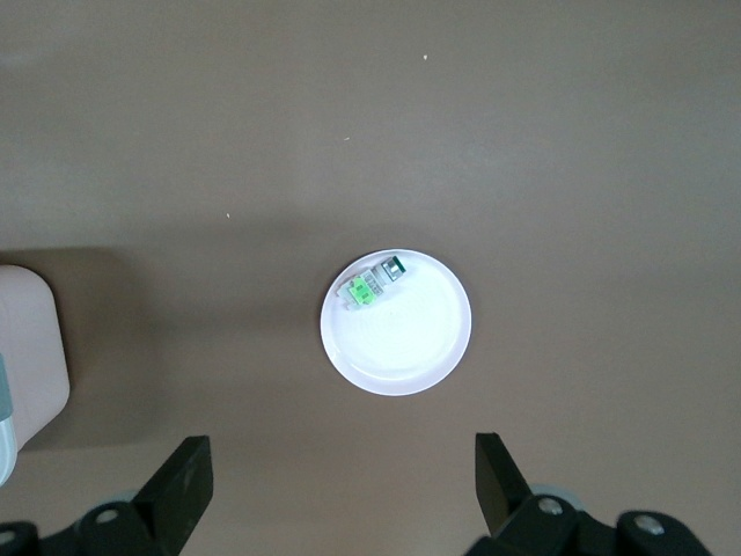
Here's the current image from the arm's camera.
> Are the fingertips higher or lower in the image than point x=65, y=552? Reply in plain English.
The fingertips are higher in the image.
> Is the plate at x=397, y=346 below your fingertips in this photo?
No.
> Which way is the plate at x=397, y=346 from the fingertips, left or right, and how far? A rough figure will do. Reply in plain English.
Lining my fingers up with the plate takes a sideways move of 5 cm to the right.
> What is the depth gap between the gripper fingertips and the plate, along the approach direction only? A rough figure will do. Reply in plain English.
Ignoring sideways offset, the plate is ahead of the fingertips along the gripper's pointing direction by 40 cm.
